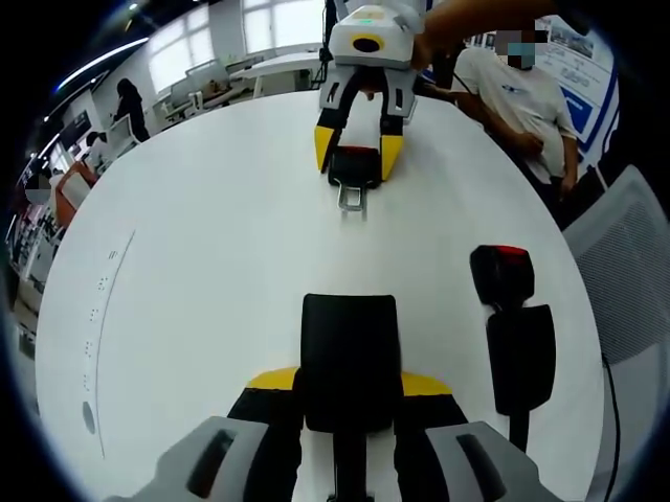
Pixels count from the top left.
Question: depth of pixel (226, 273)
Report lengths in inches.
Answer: 5.9 inches

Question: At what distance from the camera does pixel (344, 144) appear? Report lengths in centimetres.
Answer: 25.0 centimetres

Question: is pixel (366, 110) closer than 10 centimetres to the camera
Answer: no

